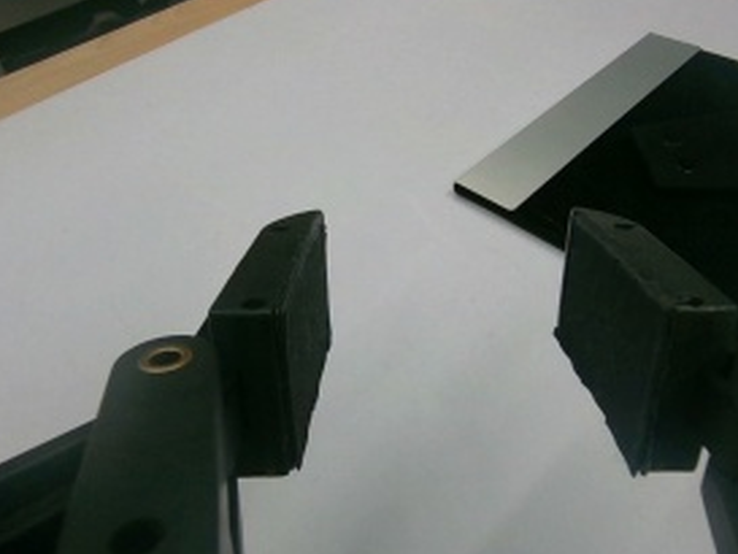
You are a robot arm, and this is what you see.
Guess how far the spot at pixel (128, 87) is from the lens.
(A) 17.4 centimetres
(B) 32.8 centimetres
(B) 32.8 centimetres
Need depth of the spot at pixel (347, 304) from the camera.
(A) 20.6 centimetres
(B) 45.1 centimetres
(A) 20.6 centimetres
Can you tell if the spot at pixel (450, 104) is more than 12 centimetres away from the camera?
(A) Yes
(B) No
(A) Yes
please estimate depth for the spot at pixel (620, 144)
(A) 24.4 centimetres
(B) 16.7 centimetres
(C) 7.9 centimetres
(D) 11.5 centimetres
(A) 24.4 centimetres
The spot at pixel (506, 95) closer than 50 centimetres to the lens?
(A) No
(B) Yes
(B) Yes
